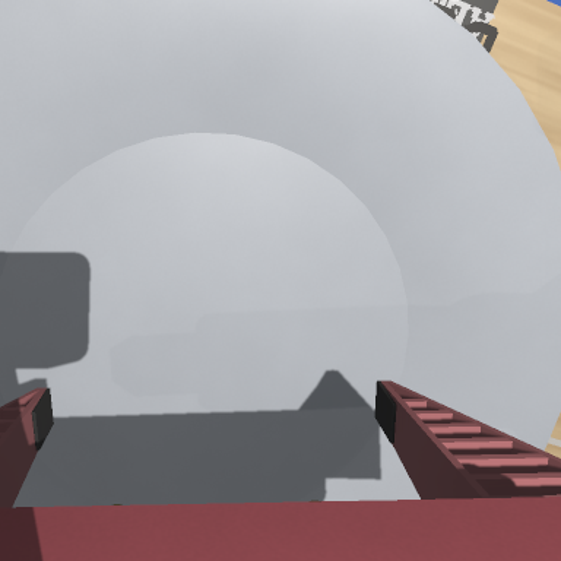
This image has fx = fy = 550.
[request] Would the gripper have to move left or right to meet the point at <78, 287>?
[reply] left
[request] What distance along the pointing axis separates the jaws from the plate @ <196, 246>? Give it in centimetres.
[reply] 3.3
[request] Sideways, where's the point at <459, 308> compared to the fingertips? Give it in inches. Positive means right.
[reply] +3.4
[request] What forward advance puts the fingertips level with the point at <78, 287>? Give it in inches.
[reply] 1.2
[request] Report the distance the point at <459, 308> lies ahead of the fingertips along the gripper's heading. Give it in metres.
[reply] 0.033
